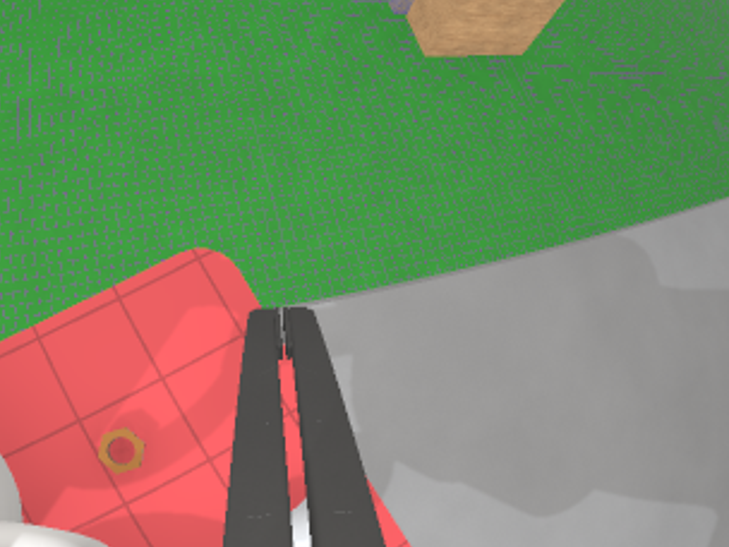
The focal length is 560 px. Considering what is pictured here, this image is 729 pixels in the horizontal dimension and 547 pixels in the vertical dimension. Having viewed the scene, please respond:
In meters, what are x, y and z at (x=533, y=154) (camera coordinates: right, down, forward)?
(0.407, -0.266, 1.261)

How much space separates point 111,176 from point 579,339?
90.8cm

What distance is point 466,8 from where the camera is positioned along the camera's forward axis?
1.103m

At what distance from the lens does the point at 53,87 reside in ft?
3.048

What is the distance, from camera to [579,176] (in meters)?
1.291

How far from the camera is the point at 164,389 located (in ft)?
0.540

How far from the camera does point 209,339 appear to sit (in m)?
0.174

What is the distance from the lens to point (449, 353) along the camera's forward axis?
20.1 cm

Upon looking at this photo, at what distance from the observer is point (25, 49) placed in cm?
93.0

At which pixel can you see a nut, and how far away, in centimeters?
[106, 449], 14.7 centimeters

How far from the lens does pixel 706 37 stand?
5.984ft

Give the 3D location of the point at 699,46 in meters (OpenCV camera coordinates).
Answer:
(1.333, -0.788, 1.767)

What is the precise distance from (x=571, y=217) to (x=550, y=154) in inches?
6.33
